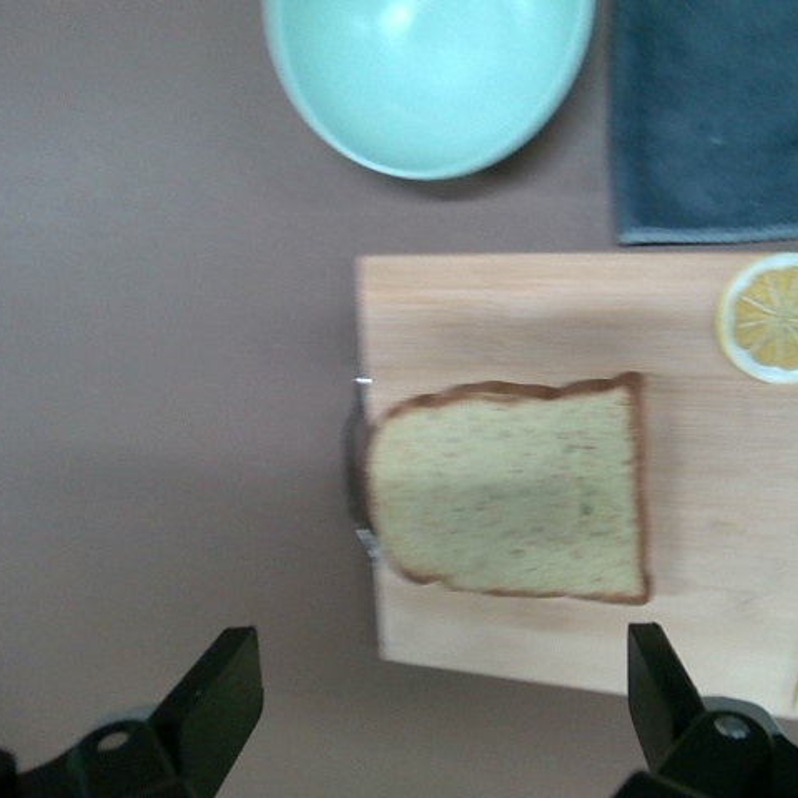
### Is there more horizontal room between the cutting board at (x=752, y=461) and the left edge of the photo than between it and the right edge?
Yes

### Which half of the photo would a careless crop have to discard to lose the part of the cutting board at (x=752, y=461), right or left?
Right

